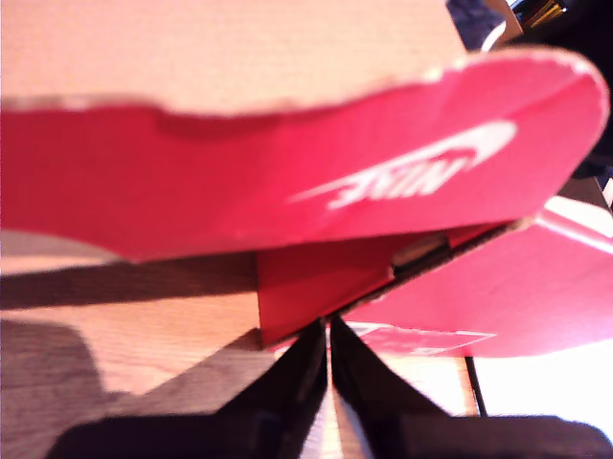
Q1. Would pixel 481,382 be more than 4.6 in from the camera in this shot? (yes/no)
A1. yes

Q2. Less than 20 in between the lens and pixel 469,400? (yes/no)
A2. yes

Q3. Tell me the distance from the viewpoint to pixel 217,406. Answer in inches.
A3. about 6.1 in

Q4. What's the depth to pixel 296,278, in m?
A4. about 0.156 m

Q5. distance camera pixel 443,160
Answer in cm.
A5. about 7.4 cm

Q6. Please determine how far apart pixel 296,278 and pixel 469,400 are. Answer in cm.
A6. about 14.6 cm

